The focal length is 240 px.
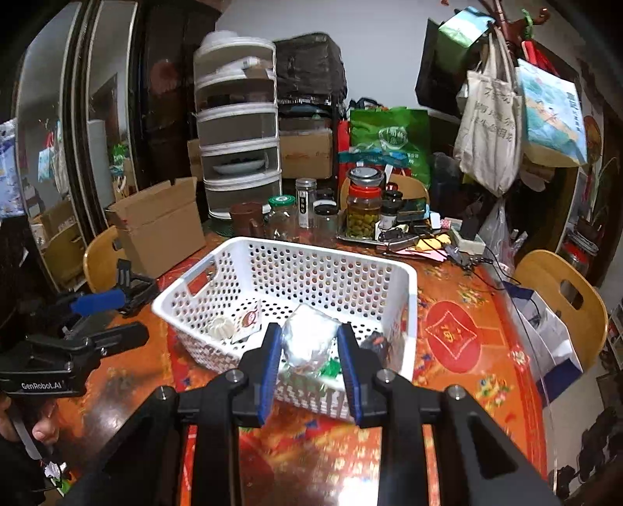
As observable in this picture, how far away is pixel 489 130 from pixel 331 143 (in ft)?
2.145

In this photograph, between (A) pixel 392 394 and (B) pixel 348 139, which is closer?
(A) pixel 392 394

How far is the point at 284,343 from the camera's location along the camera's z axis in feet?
0.384

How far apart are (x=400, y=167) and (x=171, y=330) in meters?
1.035

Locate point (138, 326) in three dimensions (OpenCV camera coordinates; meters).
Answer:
(-0.119, 0.041, 0.133)

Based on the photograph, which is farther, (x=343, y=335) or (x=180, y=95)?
(x=180, y=95)

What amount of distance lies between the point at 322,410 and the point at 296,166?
3.140ft

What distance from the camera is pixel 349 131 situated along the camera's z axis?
3.389ft

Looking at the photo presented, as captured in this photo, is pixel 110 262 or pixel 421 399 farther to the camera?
pixel 110 262

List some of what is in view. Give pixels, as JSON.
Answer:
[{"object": "white perforated basket", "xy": [401, 296]}]

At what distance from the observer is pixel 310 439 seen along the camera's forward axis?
23.8 cm

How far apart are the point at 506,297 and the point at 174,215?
0.839 meters

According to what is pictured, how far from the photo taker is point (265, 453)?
221 mm

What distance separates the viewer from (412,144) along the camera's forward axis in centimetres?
88.7

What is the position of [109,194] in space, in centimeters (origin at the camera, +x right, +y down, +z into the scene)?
(-115.6, -42.4, 98.7)

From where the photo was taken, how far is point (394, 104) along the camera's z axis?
1028 millimetres

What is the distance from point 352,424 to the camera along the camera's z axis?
252mm

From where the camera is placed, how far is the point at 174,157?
3.295 feet
